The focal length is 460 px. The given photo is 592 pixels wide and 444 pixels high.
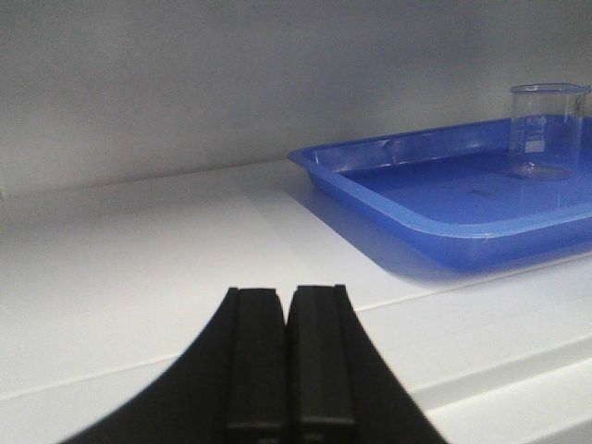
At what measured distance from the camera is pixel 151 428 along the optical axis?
6.6 cm

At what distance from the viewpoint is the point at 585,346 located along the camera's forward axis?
0.604ft

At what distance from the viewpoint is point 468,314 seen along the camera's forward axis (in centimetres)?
21.1

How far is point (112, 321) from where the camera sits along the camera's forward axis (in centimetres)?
23.0

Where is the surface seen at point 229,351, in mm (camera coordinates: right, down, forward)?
(-11, 29, 87)

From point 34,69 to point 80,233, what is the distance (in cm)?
20.9

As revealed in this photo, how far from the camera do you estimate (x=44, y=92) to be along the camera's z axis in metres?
0.474

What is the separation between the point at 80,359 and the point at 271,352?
149 millimetres

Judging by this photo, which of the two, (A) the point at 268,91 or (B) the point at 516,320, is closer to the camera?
(B) the point at 516,320

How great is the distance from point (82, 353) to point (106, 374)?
0.074ft

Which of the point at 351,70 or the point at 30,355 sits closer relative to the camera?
the point at 30,355

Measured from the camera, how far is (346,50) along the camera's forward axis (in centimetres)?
55.7

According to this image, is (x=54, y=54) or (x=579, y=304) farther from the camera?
(x=54, y=54)

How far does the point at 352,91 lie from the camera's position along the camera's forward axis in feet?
1.885

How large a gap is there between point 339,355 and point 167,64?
47.4 centimetres

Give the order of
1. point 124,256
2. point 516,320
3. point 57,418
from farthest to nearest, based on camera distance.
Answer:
point 124,256
point 516,320
point 57,418

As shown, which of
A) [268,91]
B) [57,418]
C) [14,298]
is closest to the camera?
[57,418]

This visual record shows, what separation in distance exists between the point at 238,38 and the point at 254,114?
0.283 ft

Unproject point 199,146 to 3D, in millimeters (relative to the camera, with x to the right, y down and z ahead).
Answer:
(-101, -65, 537)

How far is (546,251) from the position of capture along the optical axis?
10.12 inches

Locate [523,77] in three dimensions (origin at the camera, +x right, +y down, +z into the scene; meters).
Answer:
(0.334, -0.175, 0.647)

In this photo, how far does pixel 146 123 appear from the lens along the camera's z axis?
0.512m

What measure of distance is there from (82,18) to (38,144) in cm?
13.9
